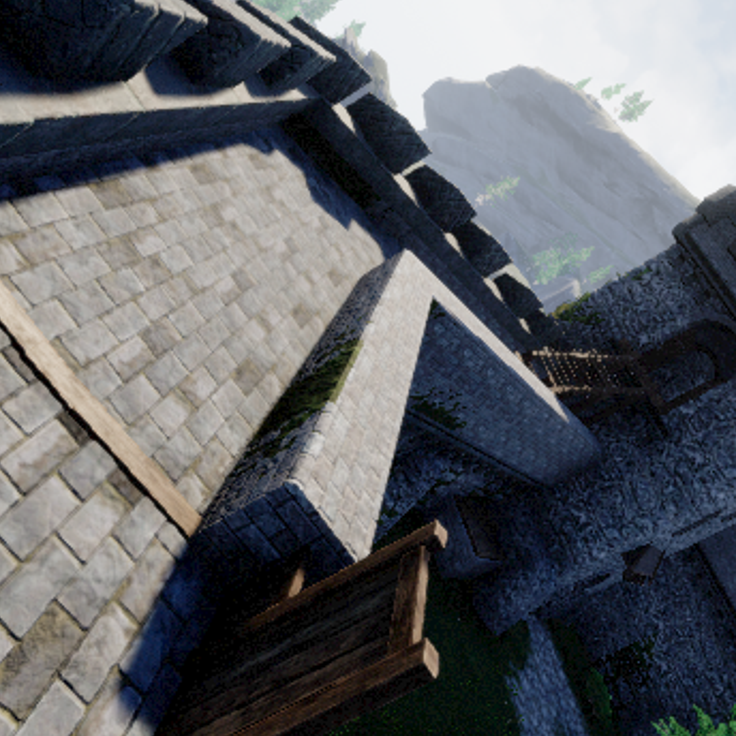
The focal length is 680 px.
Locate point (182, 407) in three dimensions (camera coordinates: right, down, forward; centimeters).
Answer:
(-159, 31, 646)

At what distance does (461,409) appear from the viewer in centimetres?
1790

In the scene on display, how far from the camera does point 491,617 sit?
85.2 feet

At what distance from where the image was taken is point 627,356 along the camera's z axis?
2511cm

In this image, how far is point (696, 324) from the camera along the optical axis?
26389mm

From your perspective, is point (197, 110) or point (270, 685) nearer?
point (270, 685)

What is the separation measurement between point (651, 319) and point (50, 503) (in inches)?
1039

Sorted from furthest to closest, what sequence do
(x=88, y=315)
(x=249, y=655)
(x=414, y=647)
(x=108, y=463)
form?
(x=88, y=315)
(x=108, y=463)
(x=249, y=655)
(x=414, y=647)

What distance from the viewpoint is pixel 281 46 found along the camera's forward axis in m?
7.99

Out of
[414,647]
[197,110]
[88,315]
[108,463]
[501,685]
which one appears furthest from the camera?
[501,685]

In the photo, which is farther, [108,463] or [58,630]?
[108,463]

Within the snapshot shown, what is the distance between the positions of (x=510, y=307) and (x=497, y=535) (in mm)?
9710

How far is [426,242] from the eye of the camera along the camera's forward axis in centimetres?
1806

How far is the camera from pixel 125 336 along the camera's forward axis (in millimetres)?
6226

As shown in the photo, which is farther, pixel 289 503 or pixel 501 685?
pixel 501 685

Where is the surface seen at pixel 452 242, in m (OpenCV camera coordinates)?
(2.42, -3.55, 18.80)

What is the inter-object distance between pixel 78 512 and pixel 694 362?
33923 mm

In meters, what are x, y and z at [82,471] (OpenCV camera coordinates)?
(-1.91, 0.67, 5.12)

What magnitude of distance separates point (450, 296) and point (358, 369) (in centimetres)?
732

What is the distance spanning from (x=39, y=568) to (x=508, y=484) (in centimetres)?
2308

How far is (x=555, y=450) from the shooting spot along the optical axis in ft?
76.7

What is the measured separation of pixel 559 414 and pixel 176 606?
17.0m

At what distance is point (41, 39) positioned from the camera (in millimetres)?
4796
